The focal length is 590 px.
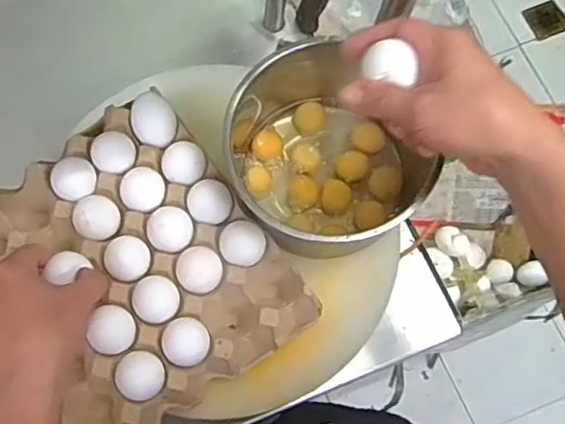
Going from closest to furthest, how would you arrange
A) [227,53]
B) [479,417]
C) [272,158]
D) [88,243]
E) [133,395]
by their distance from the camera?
1. [133,395]
2. [88,243]
3. [272,158]
4. [227,53]
5. [479,417]

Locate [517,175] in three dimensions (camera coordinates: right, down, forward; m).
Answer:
(0.151, -0.022, 0.414)

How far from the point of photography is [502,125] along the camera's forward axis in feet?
1.309

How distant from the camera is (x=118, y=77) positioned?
79.9cm

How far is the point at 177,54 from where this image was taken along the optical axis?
0.812 m

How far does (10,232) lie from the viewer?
1.759 feet

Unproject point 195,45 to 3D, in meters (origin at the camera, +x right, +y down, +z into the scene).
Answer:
(-0.120, -0.221, 0.812)

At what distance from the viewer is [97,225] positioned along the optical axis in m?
0.529

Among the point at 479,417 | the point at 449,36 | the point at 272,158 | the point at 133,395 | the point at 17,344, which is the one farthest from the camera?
the point at 479,417

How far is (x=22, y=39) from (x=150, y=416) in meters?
0.533

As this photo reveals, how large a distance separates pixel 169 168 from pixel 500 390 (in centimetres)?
118.4

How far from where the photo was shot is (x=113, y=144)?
22.05 inches

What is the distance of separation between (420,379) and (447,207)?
665 mm

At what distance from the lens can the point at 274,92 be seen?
0.637m

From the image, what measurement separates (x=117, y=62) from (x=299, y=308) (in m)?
0.455

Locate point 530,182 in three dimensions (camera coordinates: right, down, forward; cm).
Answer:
(15.8, -1.8, 41.1)

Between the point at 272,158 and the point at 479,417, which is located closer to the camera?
the point at 272,158

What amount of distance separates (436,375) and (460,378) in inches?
2.19

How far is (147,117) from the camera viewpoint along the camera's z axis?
57.1 centimetres

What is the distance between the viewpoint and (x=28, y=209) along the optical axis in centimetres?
55.8

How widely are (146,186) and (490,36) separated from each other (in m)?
1.528

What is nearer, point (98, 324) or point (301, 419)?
point (98, 324)
